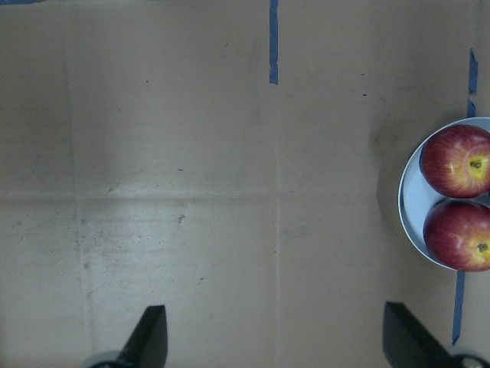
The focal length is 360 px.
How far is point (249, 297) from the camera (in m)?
0.455
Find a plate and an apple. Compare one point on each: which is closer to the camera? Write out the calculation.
Plate: pixel (417, 197), depth ≈ 42.7 cm
Apple: pixel (455, 156), depth ≈ 36.1 cm
Compare the depths: 36.1 < 42.7
Answer: apple
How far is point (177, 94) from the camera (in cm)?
42.8
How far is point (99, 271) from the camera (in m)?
0.456
